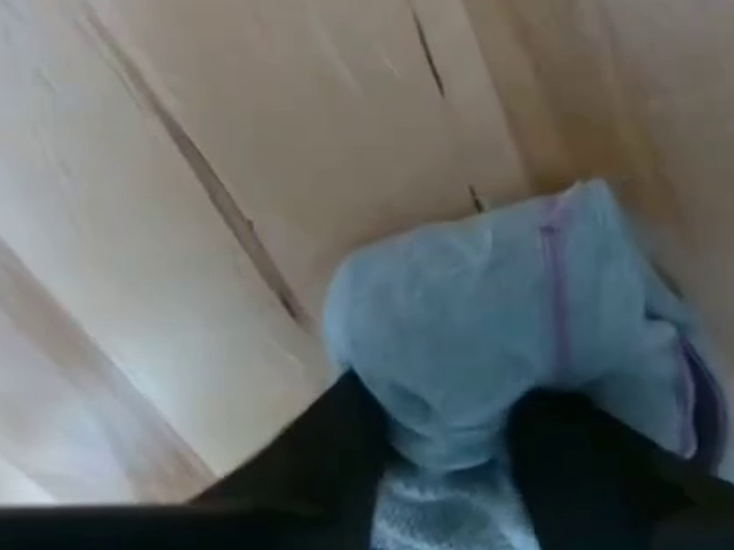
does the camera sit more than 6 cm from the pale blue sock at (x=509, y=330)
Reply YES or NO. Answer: YES
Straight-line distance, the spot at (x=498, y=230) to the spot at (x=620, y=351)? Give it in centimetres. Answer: 2.9
